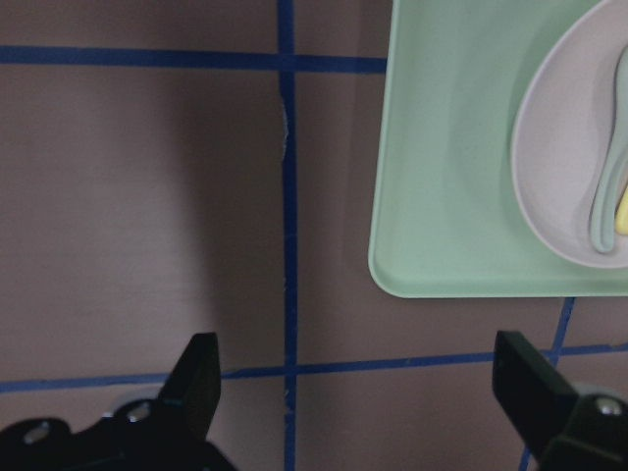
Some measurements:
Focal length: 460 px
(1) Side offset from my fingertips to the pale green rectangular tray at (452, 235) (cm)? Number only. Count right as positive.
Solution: 8.4
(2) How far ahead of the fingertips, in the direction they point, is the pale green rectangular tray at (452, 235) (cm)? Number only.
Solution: 19.8
